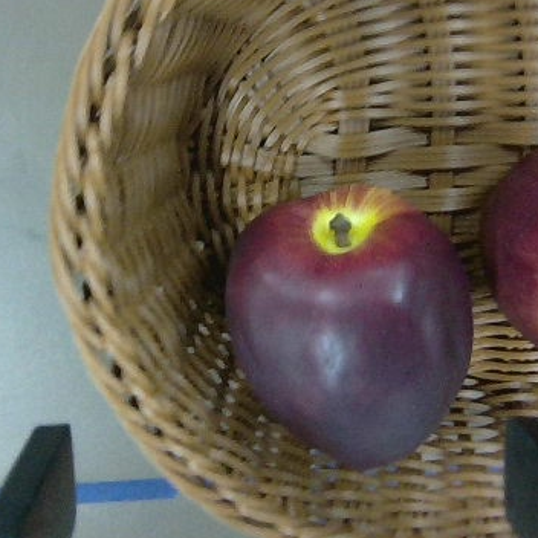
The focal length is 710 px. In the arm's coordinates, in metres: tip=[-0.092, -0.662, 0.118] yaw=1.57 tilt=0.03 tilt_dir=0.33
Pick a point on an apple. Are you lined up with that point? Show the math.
Apple: at (349, 312)
Spot straight below the gripper: (269, 344)
Error right in the image ~ 0.023 m
Error up in the image ~ 0.012 m
Image right, in the arm's axes = (cos(yaw), sin(yaw)) = (cos(1.57), sin(1.57)) = (0.001, 1.000)
Image up, in the arm's axes = (-sin(yaw), cos(yaw)) = (-1.000, 0.001)
Move = error right * image right + error up * image up = 0.023 * (0.001, 1.000) + 0.012 * (-1.000, 0.001) = (-0.012, 0.023) m
Target = tip + move = (-0.092, -0.662) + (-0.012, 0.023) = (-0.104, -0.639) m
Length of the move = sqrt((-0.012)**2 + 0.023**2) = 0.026 m
Lined up (within 0.02 m)? 0.026 >= 0.02, so no
